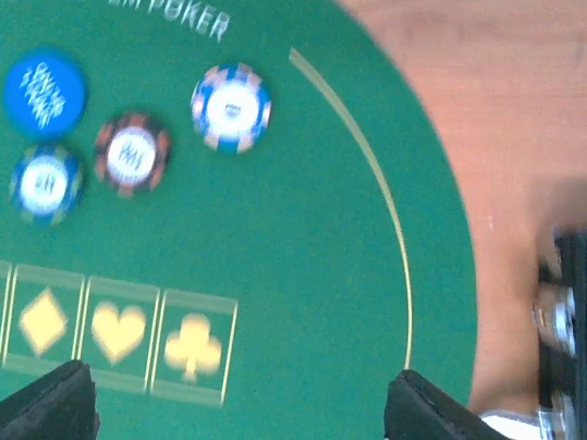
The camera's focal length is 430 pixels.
how far do I still have to push forward to be even with the blue-white chip at (x=230, y=104)
Use millimetres. A rough figure will do. Spell it out. -> One hundred sixty-six millimetres.
How far laterally do the gripper fingers have to travel to be aligned with the blue-white chip at (x=230, y=104)? Use millimetres. A rough figure will do. Spell it out. -> Nine millimetres left.
To have my jaws aim straight at the blue-white chip at (x=230, y=104), which way in my camera view: up or down? -> Up.
